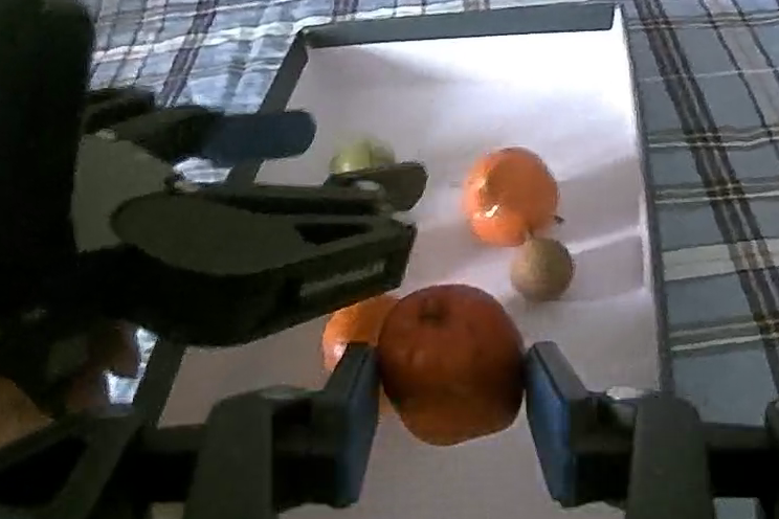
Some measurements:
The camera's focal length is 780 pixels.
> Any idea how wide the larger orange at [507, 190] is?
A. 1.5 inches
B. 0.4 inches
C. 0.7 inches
A
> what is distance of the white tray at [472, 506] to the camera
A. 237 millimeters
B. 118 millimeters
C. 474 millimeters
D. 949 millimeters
A
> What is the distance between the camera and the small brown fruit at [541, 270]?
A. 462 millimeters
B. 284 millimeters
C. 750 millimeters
B
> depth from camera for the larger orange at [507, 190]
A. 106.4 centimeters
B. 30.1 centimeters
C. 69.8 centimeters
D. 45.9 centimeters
B
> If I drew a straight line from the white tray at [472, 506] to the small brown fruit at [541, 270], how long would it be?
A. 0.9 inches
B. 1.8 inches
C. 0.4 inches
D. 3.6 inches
D
